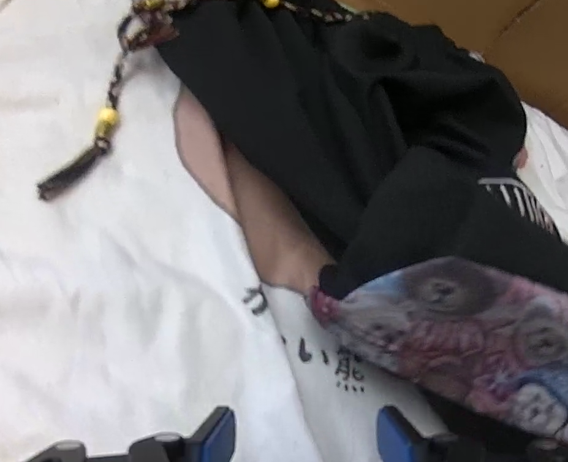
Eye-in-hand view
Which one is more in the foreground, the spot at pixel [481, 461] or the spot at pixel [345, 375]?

the spot at pixel [481, 461]

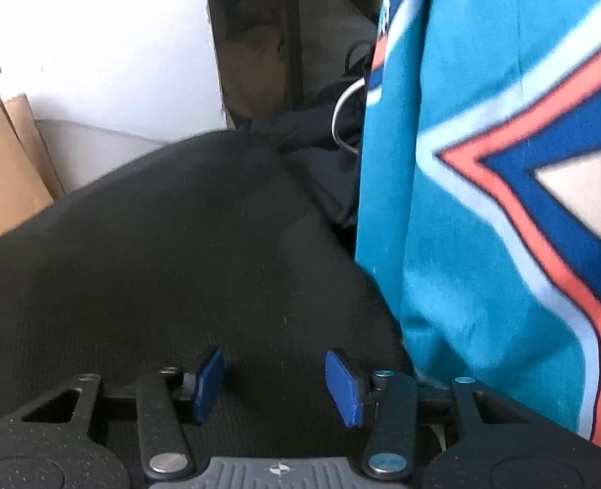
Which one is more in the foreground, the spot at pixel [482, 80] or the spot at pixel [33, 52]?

the spot at pixel [482, 80]

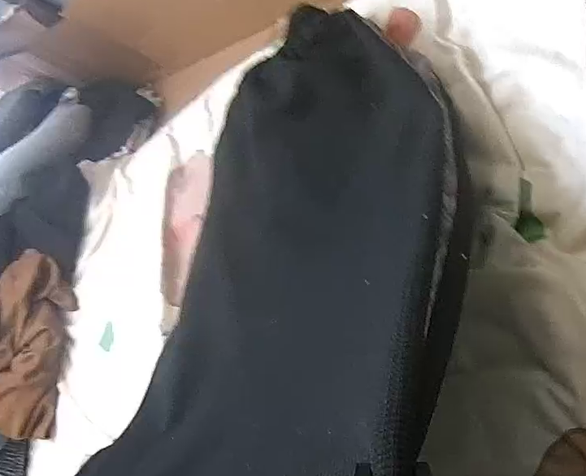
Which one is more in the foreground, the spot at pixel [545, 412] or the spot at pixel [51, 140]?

the spot at pixel [545, 412]

